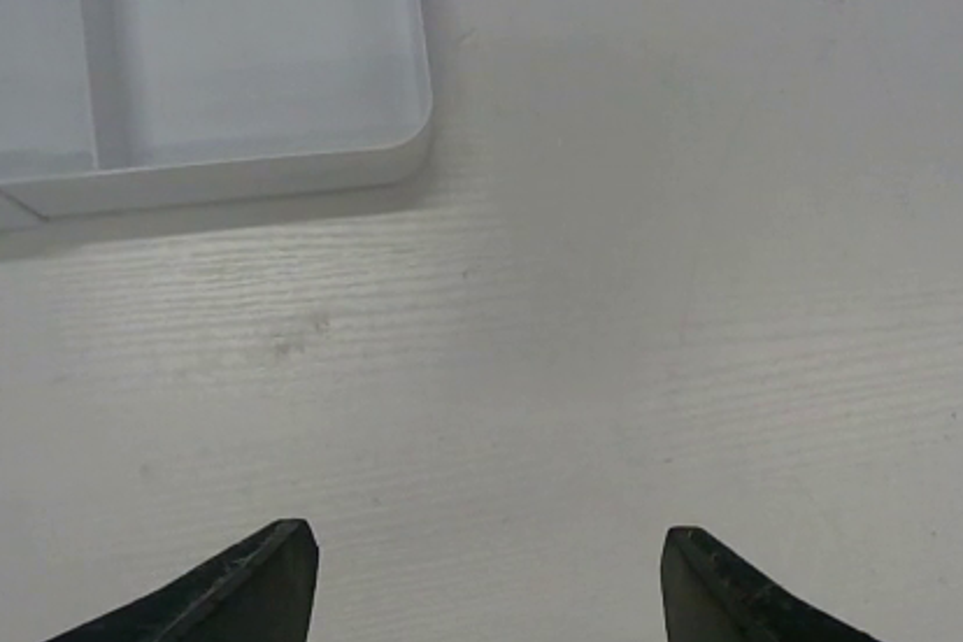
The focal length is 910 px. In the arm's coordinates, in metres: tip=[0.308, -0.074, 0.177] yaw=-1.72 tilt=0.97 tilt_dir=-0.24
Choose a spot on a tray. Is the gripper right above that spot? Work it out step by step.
Tray: pixel (229, 170)
Going straight down, the gripper lands at: (443, 527)
Error right in the image ≈ -0.069 m
Error up in the image ≈ 0.111 m
Image right, in the arm's axes = (cos(yaw), sin(yaw)) = (cos(-1.72), sin(-1.72)) = (-0.149, -0.989)
Image up, in the arm's axes = (-sin(yaw), cos(yaw)) = (0.989, -0.149)
Move = error right × image right + error up × image up = -0.069 × (-0.149, -0.989) + 0.111 × (0.989, -0.149) = (0.120, 0.052) m
New position = tip + move = (0.308, -0.074) + (0.120, 0.052) = (0.428, -0.022) m
Length of the move = √(0.120² + 0.052²) = 0.131 m
Lined up (within 0.02 m)? 0.131 ≥ 0.02, so no
